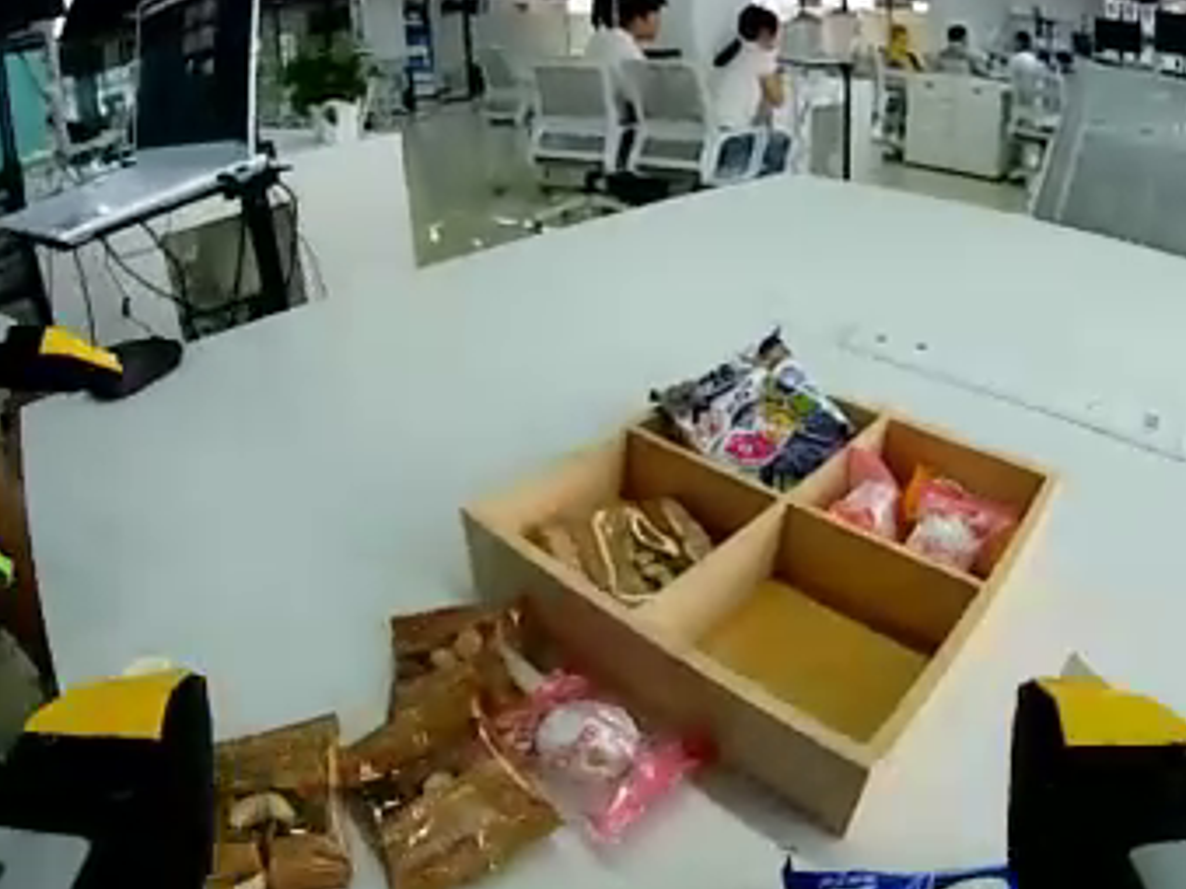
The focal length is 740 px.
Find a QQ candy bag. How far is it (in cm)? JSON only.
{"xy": [753, 407], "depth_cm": 36.8}
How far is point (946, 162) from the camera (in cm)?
491.6
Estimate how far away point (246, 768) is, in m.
0.218
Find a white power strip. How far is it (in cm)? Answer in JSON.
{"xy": [1012, 393], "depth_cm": 48.1}
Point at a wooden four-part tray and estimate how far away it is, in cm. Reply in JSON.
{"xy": [848, 785], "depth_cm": 19.3}
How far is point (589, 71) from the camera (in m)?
3.452
